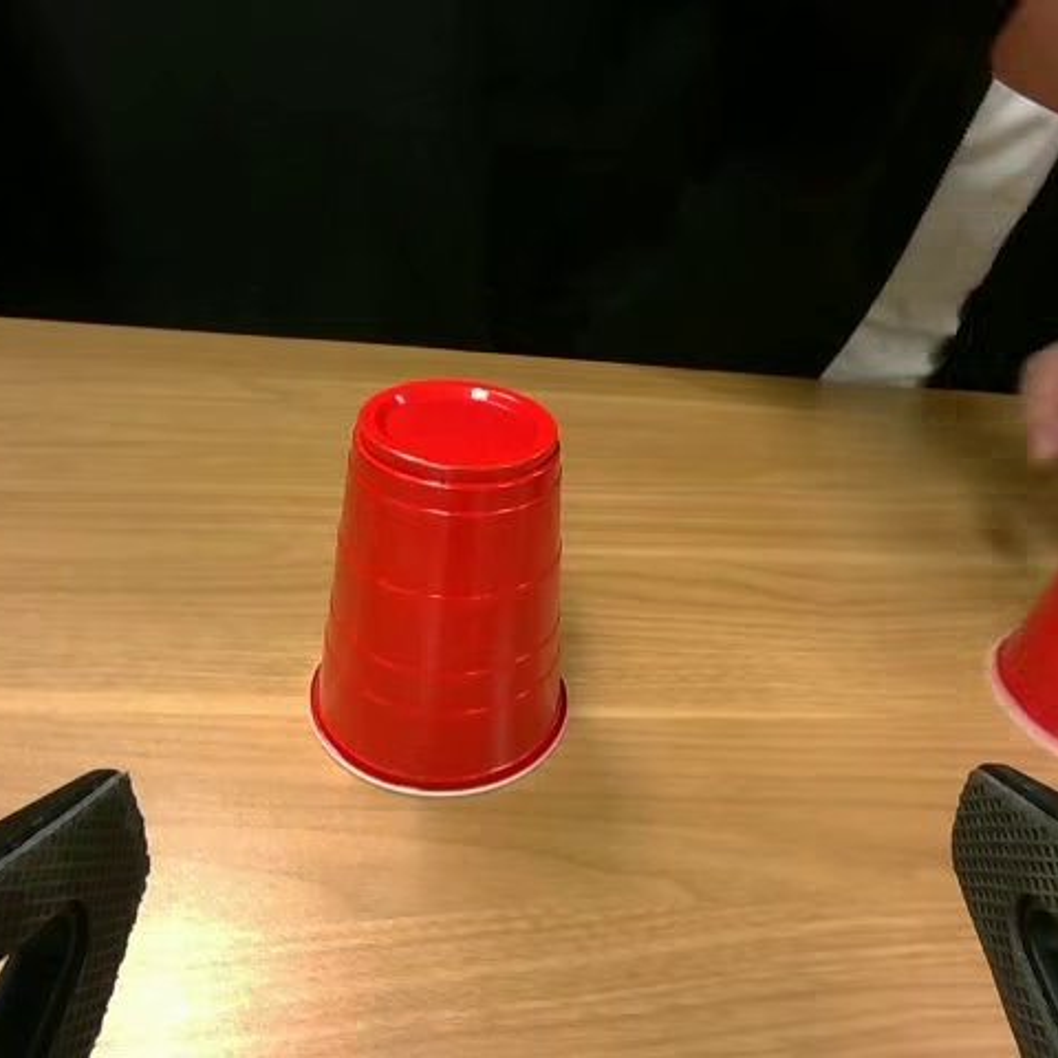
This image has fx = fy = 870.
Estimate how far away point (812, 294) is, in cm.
63.3
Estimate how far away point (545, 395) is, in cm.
56.4
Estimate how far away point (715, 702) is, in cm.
33.7
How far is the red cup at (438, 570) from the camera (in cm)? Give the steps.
Physical span ≈ 13.4 cm
Edges: (438, 382), (438, 794)
Span in the image = 794 − 382 = 412 px
Depth = focal length × physical span / span in the image = 870 × 13.4 / 412 = 28.3 cm
